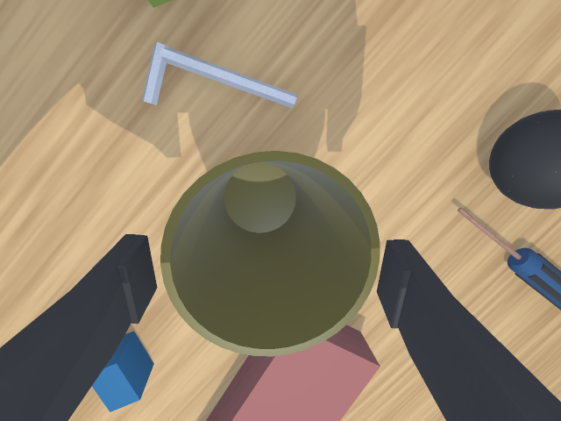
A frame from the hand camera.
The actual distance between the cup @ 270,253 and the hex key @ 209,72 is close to 0.105 m.
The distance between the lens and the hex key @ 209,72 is 0.176 m.
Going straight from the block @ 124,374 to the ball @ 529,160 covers 0.258 m.
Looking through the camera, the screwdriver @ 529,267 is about 0.216 m away.
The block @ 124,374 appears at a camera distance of 0.191 m.
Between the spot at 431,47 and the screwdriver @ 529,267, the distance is 0.157 m.
